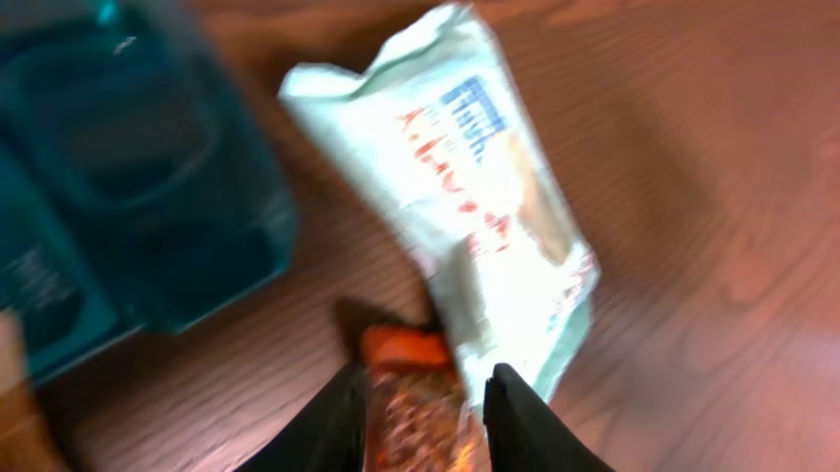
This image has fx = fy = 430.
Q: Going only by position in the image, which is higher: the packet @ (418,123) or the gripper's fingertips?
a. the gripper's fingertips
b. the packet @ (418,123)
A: b
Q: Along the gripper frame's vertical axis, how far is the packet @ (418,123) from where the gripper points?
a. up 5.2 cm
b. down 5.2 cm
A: a
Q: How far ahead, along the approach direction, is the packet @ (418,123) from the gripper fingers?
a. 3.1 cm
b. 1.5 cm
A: a
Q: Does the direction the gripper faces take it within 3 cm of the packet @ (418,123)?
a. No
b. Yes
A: a
